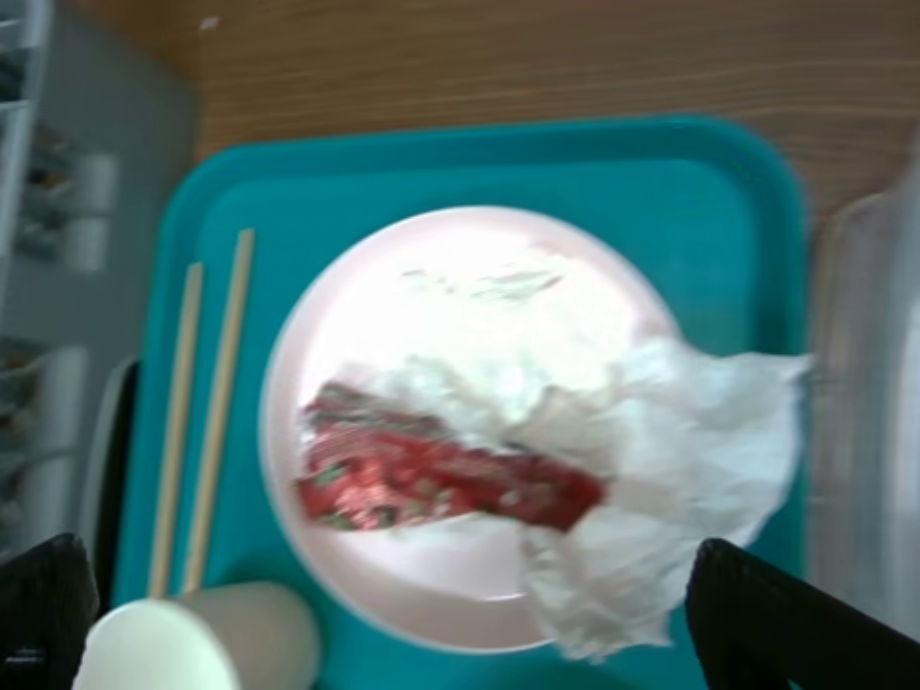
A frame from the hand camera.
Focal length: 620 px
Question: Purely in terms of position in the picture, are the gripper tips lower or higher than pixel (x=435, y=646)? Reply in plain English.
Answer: The gripper tips are higher in the picture.

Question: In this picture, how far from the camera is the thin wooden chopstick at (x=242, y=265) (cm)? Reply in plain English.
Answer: Roughly 32.9 centimeters from the viewpoint.

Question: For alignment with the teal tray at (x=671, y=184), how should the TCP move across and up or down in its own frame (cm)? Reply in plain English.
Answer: To line the gripper up with the teal tray at (x=671, y=184) in its own frame, it should move 12.2 centimeters to the right and 2.2 centimeters up.

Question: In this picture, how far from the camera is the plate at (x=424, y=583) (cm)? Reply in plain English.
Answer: Roughly 27.7 centimeters from the viewpoint.

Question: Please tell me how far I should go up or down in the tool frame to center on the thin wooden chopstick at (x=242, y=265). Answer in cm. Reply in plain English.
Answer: In the tool frame, the vertical correction needed to align with the thin wooden chopstick at (x=242, y=265) is 2.8 centimeters down.

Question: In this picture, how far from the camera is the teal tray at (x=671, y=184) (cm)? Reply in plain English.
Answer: Roughly 26.7 centimeters from the viewpoint.

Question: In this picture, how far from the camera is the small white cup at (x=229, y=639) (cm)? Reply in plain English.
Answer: Roughly 22.3 centimeters from the viewpoint.

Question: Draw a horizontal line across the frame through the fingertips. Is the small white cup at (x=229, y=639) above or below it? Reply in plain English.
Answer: The small white cup at (x=229, y=639) appears below the fingertips in the frame.

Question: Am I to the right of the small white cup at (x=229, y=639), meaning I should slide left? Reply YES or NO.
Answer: YES

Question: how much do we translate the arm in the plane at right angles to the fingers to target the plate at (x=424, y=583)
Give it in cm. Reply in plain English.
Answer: I'd say 1.6 centimeters to the right and 14.2 centimeters down.

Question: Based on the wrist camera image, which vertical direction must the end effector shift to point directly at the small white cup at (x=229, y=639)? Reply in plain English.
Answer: Down from the camera's view.

